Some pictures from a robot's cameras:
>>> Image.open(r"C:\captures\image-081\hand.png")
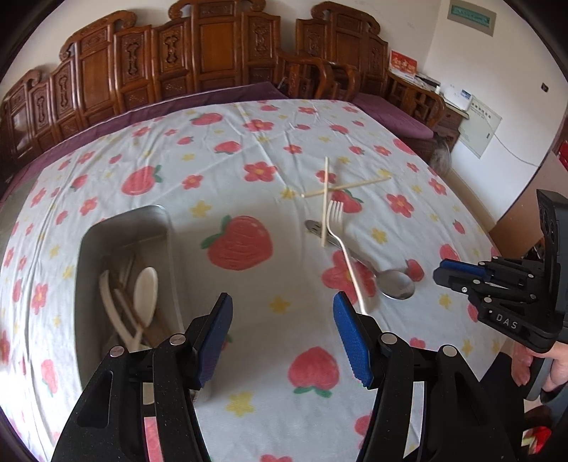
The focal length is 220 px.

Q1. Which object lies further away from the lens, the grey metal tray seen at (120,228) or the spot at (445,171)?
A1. the spot at (445,171)

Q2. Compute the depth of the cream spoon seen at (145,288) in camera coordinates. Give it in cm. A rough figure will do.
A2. 19 cm

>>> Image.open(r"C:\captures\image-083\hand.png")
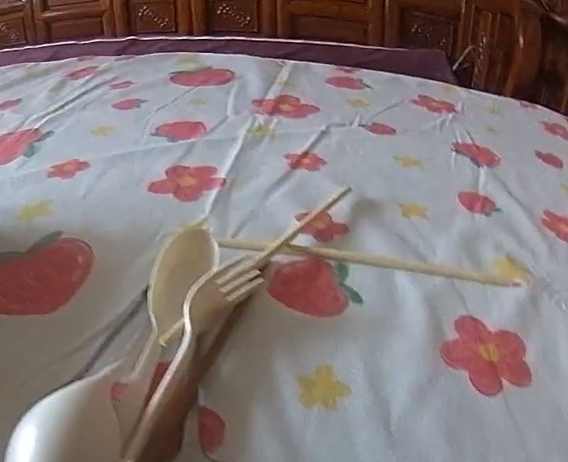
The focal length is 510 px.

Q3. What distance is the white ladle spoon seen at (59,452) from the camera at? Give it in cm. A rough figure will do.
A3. 17 cm

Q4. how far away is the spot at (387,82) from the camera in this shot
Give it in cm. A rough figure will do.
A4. 62 cm

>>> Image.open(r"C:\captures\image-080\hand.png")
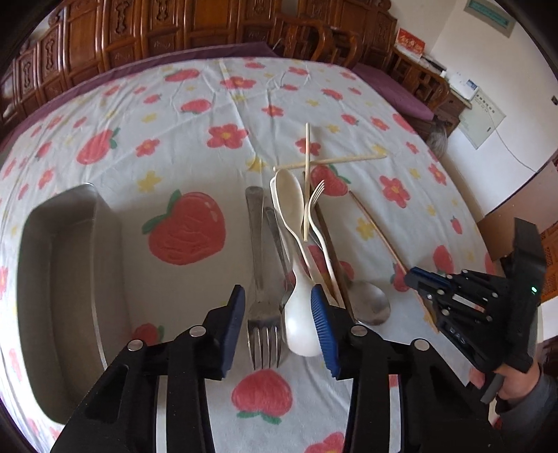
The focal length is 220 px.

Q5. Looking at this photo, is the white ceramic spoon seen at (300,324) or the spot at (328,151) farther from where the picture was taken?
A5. the spot at (328,151)

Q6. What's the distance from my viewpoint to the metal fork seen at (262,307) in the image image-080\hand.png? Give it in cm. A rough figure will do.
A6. 17 cm

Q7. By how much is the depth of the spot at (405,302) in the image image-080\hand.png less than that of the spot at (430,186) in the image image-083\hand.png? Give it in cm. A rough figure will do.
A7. 20 cm

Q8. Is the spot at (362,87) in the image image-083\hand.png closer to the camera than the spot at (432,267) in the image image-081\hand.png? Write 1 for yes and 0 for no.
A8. 0

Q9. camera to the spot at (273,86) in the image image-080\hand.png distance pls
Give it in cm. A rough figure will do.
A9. 34 cm

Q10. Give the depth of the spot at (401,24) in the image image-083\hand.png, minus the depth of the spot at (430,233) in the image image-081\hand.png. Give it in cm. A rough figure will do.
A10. 88 cm

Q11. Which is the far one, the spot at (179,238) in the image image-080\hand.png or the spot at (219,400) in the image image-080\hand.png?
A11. the spot at (179,238) in the image image-080\hand.png

